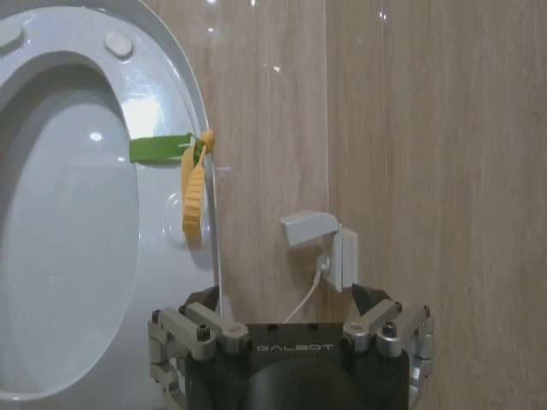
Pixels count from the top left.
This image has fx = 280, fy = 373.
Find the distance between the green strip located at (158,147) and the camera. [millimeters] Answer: Around 316 mm
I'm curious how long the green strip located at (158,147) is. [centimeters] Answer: Around 6.6 cm
